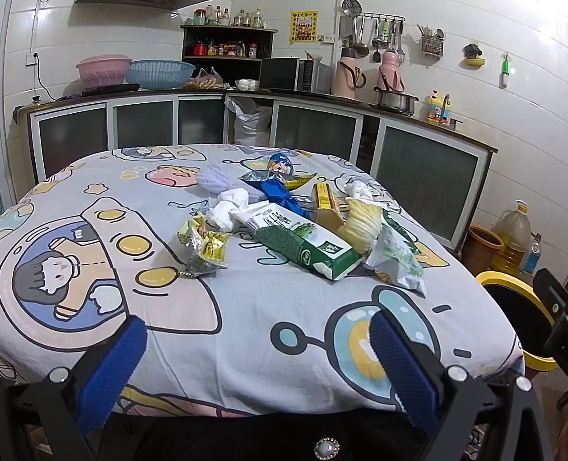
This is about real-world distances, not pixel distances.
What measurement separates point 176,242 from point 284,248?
0.139m

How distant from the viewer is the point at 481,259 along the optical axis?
1.290m

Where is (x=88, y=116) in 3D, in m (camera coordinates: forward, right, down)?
(1.109, -1.017, -0.624)

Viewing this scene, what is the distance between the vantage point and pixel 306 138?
169.5 centimetres

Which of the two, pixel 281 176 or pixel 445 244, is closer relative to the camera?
pixel 281 176

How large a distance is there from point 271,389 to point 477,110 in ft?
6.817

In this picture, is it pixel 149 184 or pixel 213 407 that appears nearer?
pixel 213 407

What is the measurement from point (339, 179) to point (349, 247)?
15.01 inches

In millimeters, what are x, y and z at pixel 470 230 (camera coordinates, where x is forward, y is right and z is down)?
(1334, 1074, -7)

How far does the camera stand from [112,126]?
124.5 centimetres

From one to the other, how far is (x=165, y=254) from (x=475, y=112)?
2.053m

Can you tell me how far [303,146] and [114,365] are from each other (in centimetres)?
177.0

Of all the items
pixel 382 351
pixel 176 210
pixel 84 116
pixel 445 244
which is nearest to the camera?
pixel 382 351

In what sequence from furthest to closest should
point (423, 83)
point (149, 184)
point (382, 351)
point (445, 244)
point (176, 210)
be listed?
point (423, 83) → point (445, 244) → point (149, 184) → point (176, 210) → point (382, 351)

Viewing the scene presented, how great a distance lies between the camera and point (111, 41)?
139.4 centimetres

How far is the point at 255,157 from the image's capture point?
766 millimetres

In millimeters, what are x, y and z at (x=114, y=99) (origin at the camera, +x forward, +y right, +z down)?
(1182, -904, -728)

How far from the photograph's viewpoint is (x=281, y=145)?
180.8 cm

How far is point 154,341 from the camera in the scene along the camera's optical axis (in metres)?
0.197

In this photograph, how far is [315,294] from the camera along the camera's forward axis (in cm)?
27.8

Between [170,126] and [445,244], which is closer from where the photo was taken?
[445,244]

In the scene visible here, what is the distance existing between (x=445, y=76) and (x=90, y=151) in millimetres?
2303

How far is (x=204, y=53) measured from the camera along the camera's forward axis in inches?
79.77
